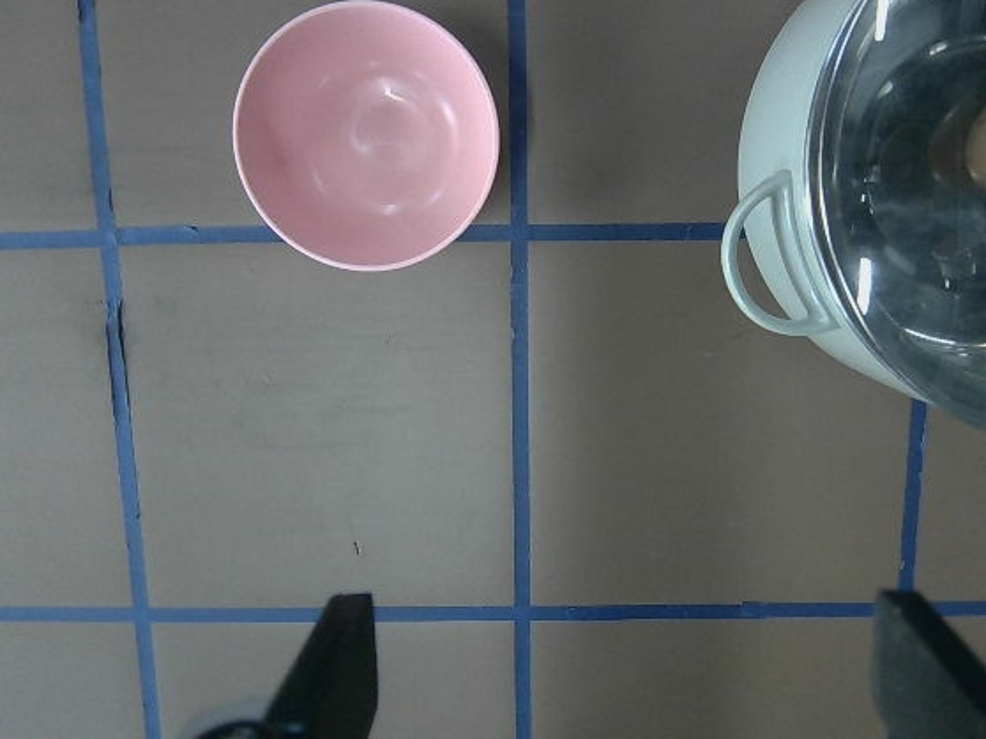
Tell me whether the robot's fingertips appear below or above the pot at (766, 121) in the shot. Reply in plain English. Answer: In the shot, the robot's fingertips are below the pot at (766, 121).
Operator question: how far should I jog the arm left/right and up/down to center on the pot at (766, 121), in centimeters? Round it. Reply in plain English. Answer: 9 centimetres to the right and 13 centimetres up to line up with the pot at (766, 121).
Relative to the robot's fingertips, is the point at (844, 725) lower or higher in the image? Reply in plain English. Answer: The point at (844, 725) is lower in the image.
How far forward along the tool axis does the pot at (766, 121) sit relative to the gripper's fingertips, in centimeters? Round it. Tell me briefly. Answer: Something like 25 centimetres.
